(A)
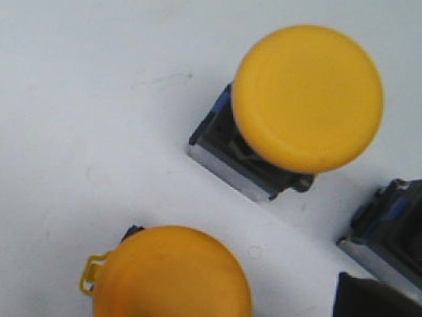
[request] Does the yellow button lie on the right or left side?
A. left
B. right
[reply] B
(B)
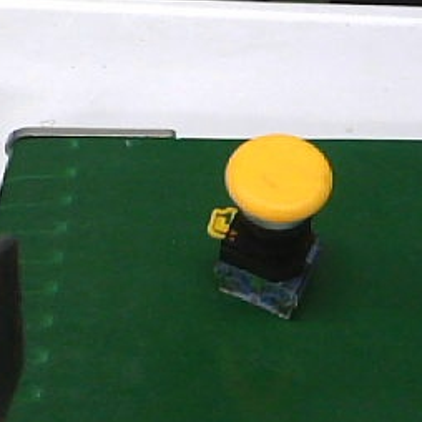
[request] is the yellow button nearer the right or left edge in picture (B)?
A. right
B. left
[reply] A
